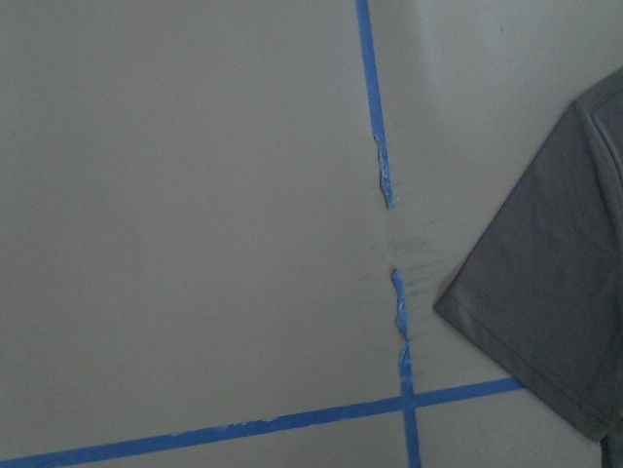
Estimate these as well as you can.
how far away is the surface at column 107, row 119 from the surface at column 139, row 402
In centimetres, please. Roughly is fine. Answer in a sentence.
The actual distance between the surface at column 139, row 402 and the surface at column 107, row 119 is close to 20 cm.
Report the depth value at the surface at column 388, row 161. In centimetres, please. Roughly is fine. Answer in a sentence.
The surface at column 388, row 161 is at a depth of 36 cm.
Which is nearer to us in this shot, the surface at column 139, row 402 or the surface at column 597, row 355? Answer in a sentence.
The surface at column 139, row 402 and the surface at column 597, row 355 differ in depth, and the closer of them is the surface at column 139, row 402.
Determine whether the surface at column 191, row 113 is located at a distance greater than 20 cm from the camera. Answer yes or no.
Yes.
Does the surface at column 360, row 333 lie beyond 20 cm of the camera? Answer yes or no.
Yes.
